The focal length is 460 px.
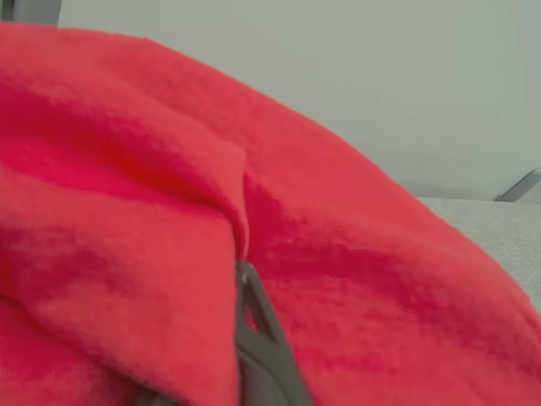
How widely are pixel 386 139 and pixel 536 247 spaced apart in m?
0.278

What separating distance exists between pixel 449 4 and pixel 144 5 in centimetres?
31.6

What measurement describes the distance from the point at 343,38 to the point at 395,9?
0.185ft

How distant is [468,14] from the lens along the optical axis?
518 millimetres

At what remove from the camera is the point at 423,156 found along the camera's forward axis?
67.7cm

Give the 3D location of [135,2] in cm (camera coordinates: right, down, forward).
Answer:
(-10.7, -16.0, 35.8)

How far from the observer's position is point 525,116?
709 millimetres

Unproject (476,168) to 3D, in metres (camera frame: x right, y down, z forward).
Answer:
(0.319, -0.052, 0.759)

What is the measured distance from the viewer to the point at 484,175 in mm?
788

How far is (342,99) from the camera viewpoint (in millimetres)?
531

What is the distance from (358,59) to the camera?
1.640 feet

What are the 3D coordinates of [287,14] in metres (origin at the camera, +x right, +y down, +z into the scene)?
(0.015, -0.170, 0.426)

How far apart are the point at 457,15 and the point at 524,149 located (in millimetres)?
356

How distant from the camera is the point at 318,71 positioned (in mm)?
490

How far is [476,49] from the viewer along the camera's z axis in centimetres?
56.5

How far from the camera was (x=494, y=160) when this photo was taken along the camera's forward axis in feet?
2.509
